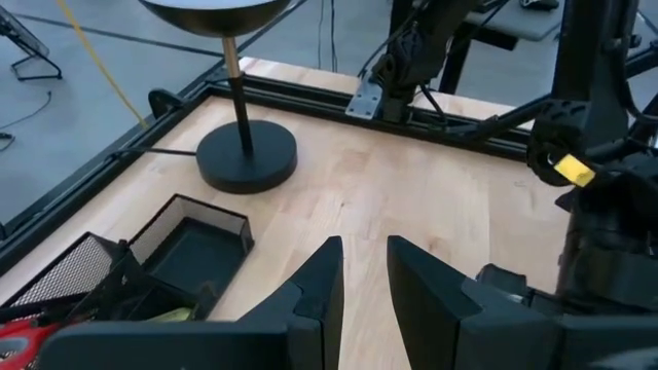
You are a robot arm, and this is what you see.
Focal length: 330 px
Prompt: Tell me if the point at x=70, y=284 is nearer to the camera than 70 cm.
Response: Yep

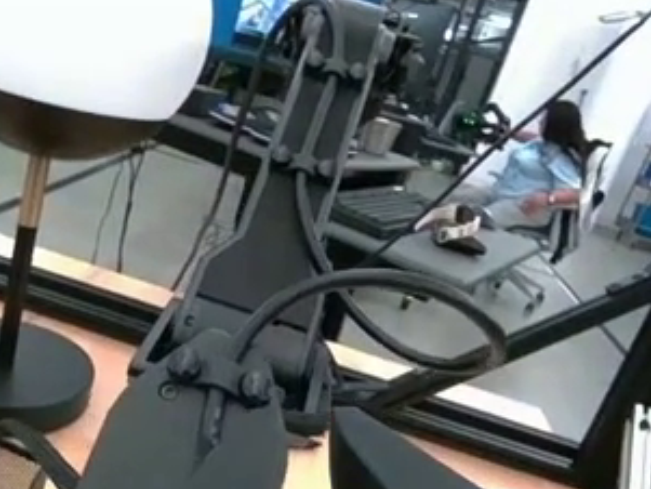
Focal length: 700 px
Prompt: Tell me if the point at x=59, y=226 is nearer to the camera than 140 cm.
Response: Nope

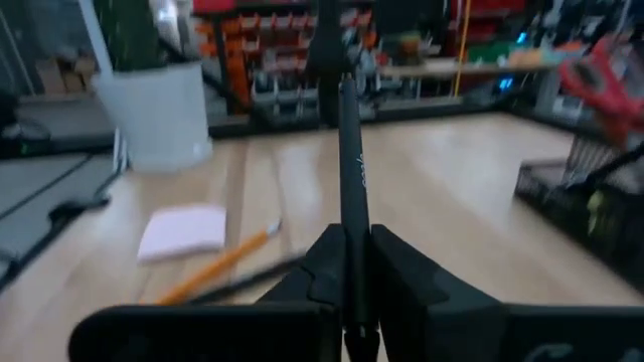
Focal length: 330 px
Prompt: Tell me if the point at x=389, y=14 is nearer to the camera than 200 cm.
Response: Nope

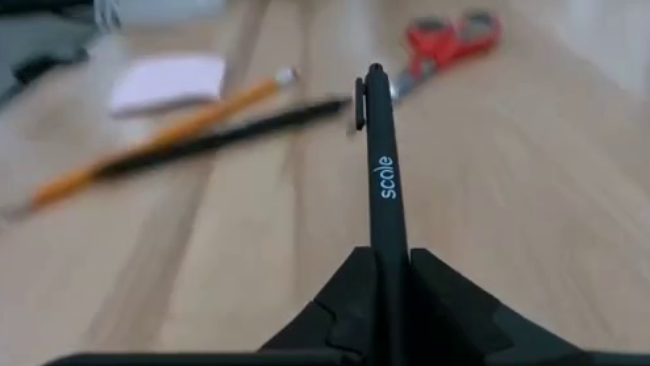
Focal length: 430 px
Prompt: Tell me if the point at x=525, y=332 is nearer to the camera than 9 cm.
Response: Yep

